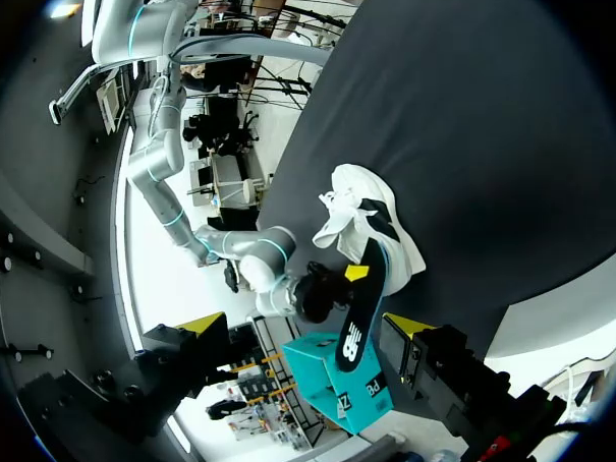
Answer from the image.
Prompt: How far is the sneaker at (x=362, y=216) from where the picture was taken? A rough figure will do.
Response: 37 cm.

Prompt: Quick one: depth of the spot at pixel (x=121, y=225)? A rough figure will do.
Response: 247 cm.

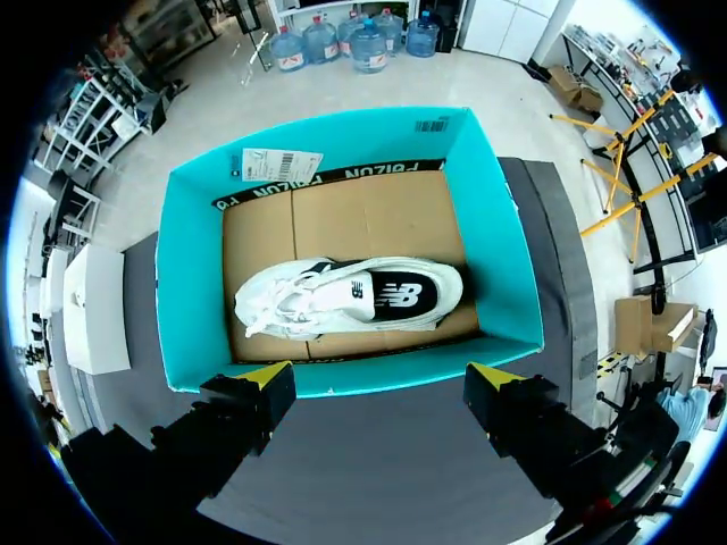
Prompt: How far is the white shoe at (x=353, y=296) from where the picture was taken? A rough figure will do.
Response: 24 cm.

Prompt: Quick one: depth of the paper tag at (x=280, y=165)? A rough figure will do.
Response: 28 cm.

